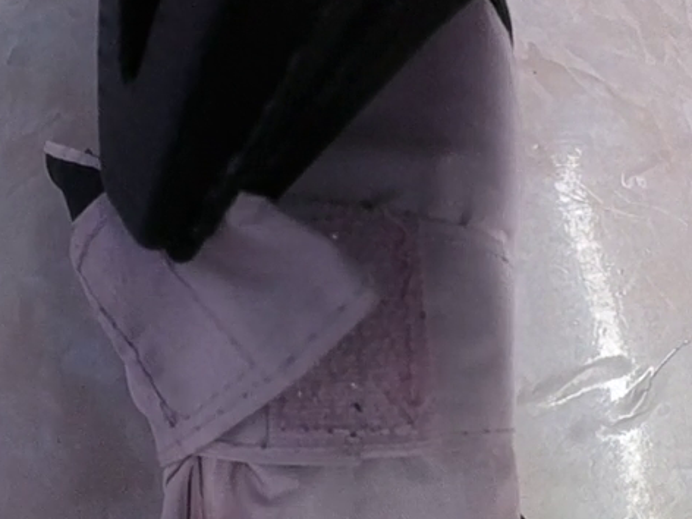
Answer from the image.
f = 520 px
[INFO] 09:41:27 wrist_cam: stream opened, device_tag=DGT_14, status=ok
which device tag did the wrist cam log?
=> The log gives the device tag as DGT_14.
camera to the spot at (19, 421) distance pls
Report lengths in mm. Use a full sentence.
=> The distance from the camera to the spot at (19, 421) is 114 mm.
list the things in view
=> A dark gripper finger, a light purple-grey fabric item with a stitched flap and a fuzzy fastener patch, and a shiny pale surface.
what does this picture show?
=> A dark gripper finger is over the folded-back flap of a pale purplish fabric item, which lies on a glossy, wrinkled light surface.
